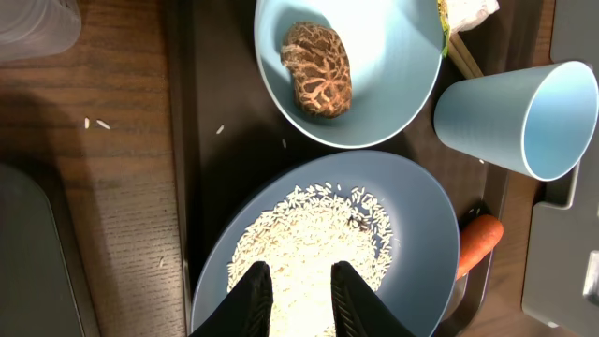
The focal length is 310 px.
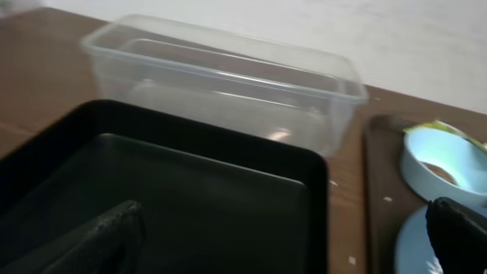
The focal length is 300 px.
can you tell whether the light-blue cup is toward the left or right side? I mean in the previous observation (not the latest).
Right
